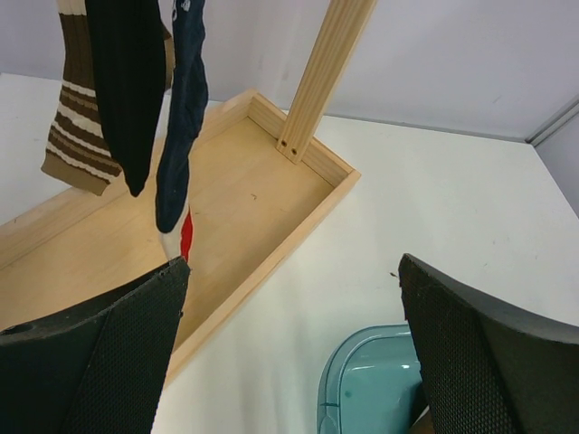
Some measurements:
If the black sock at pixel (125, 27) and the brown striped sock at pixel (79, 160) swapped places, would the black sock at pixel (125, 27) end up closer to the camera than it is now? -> no
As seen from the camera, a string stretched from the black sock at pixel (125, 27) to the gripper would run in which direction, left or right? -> right
